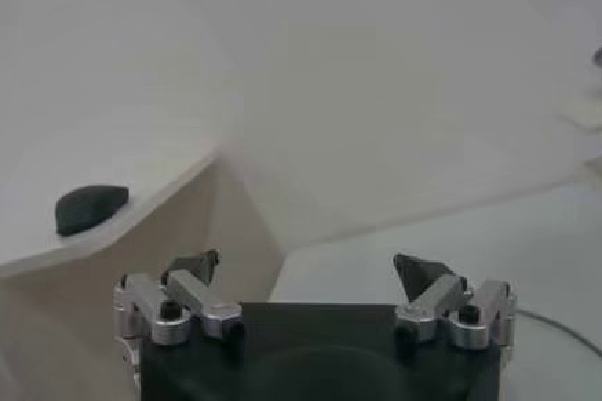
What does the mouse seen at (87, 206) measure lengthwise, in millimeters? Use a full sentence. From one end to the other, the mouse seen at (87, 206) is roughly 88 millimetres.
